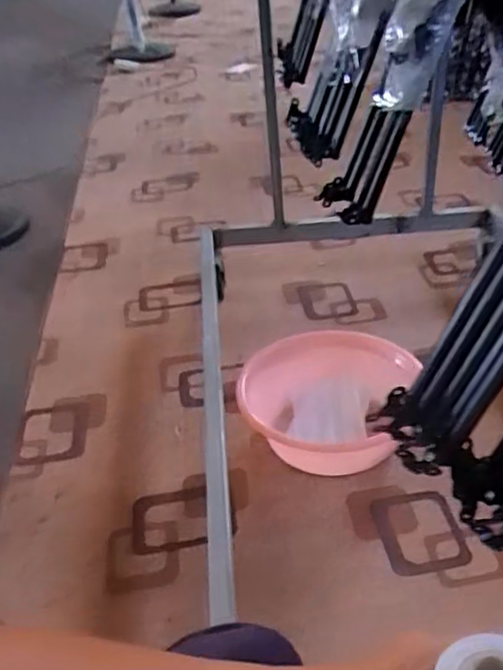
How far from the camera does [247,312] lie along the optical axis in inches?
65.15

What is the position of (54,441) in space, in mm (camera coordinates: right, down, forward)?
(-395, 226, 1310)

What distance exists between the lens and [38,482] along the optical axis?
1.216 meters

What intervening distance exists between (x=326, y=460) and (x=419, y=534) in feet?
0.735

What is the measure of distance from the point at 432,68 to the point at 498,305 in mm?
353

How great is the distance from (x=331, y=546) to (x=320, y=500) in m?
0.093

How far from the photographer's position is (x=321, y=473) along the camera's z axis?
1.157m

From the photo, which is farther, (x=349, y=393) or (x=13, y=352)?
(x=13, y=352)

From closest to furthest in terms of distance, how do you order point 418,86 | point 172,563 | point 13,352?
point 418,86 < point 172,563 < point 13,352

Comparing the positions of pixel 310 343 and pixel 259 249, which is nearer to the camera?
pixel 310 343

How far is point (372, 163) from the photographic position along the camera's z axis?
637 millimetres

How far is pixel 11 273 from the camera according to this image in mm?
1937

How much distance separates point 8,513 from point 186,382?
46.2 centimetres

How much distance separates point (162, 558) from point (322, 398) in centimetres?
44.5

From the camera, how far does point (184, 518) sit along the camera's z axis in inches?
43.44

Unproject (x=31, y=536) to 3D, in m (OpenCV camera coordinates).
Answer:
(-0.382, 0.358, 1.102)

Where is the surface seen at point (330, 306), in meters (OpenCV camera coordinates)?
(0.209, -0.065, 1.657)

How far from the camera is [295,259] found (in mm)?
1866

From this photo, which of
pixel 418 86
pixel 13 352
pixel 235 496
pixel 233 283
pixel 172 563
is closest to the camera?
pixel 418 86

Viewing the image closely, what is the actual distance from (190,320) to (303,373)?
47.2cm

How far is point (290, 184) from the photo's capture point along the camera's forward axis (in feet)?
7.707

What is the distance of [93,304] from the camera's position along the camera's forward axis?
1.701 meters

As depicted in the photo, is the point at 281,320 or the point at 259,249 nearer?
the point at 281,320
